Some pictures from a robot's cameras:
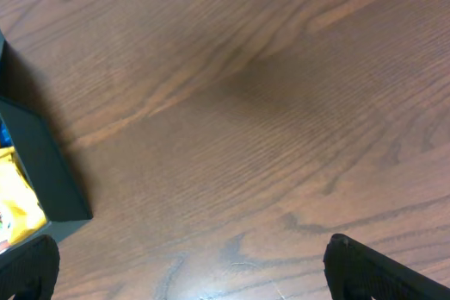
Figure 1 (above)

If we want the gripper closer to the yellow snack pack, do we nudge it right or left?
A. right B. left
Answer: B
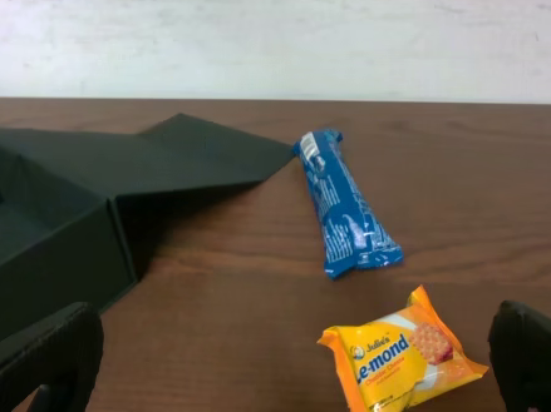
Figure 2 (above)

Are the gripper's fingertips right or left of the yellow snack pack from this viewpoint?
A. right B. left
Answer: B
